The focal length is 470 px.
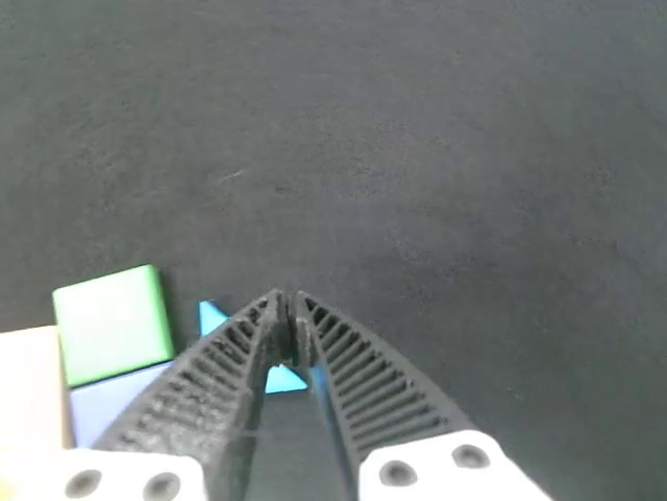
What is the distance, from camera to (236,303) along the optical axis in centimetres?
17.8

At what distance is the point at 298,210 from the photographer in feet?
0.614

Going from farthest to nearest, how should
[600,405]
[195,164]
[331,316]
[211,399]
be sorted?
[195,164]
[600,405]
[331,316]
[211,399]

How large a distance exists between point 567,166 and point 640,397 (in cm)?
8.9

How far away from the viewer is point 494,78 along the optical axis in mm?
200

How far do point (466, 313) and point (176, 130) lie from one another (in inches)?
5.38

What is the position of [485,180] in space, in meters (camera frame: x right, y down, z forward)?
(0.063, -0.025, 0.189)

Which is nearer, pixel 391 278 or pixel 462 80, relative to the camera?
pixel 391 278

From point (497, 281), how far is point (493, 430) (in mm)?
53

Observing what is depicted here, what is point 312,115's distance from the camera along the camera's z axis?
0.648 feet

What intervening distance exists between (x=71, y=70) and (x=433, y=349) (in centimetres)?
18.9

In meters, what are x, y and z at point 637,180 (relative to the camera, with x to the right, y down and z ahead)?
(0.123, -0.025, 0.188)

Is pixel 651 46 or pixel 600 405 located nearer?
pixel 600 405

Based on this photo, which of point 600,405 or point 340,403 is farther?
point 600,405

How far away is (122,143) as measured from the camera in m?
0.195

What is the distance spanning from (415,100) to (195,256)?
11.0 cm

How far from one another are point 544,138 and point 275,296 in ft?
0.443

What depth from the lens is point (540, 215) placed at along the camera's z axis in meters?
0.185

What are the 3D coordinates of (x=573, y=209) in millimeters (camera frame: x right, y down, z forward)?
(96, -13, 185)

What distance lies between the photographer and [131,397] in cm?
16.3

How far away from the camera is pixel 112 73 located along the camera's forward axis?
203 mm

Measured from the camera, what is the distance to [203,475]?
73mm

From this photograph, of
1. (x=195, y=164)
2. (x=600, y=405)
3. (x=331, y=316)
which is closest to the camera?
(x=331, y=316)
